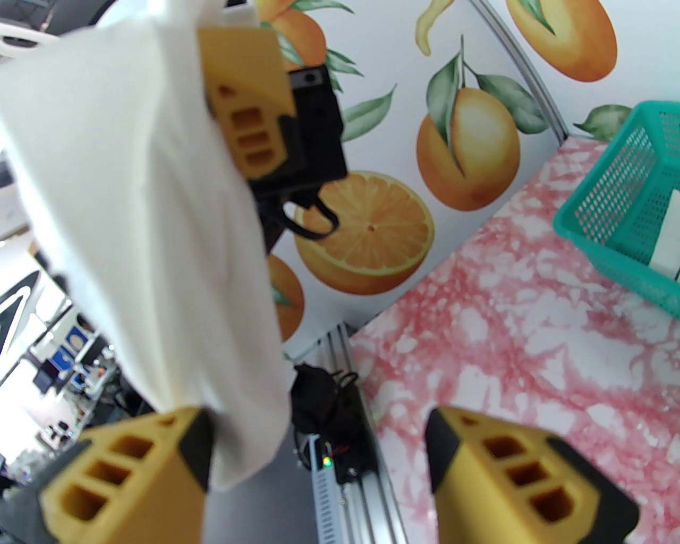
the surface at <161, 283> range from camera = 3 inches
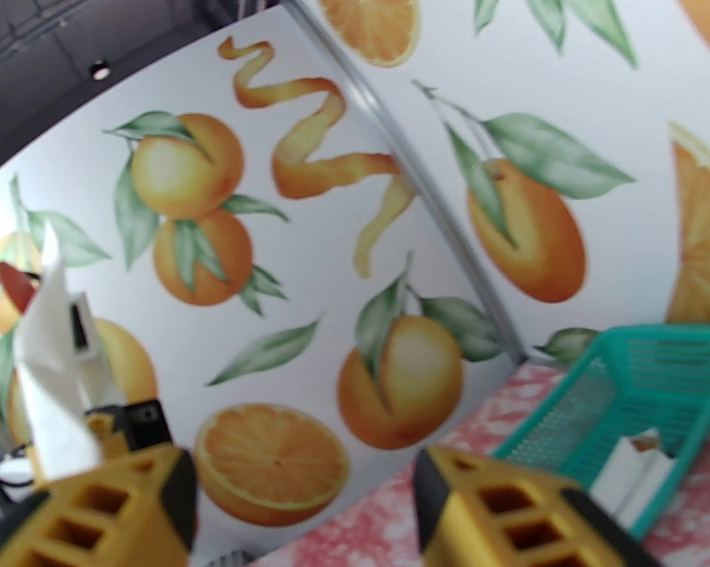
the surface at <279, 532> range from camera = 31 inches
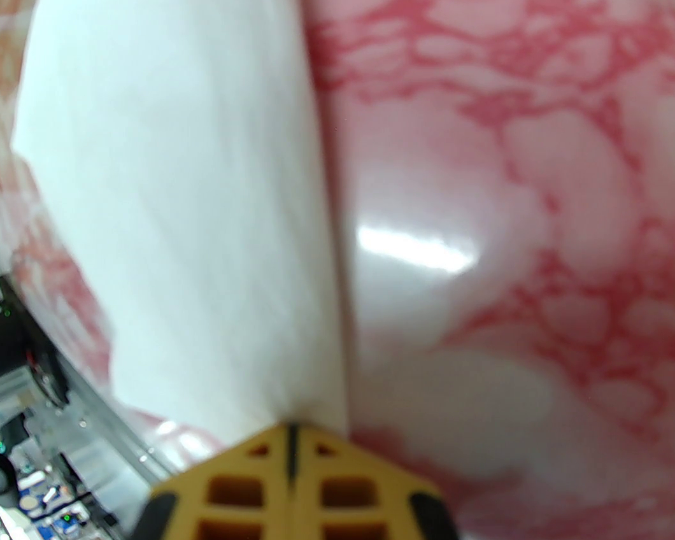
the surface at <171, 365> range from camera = 5 inches
